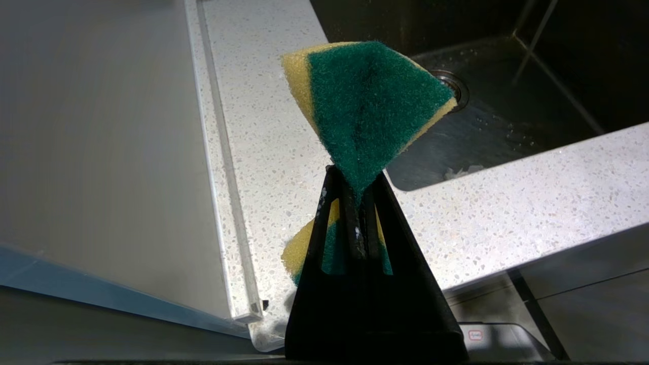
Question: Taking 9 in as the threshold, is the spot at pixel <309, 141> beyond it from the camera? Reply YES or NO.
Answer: YES

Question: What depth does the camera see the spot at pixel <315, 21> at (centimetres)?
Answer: 38.0 cm

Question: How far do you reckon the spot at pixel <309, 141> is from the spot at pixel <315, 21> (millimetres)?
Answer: 172 mm

